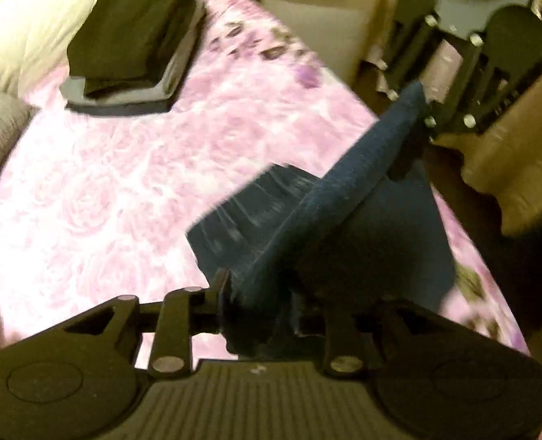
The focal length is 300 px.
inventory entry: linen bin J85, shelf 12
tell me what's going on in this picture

black robot grippers are handling a dark navy piece of clothing or cloth on a pink flowered bedspread, with some folded dark items near the top left.

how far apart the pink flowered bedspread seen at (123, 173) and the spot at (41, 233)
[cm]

20.6

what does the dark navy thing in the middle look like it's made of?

some kind of fabric

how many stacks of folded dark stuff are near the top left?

there's one stack there.

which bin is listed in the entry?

bin J85

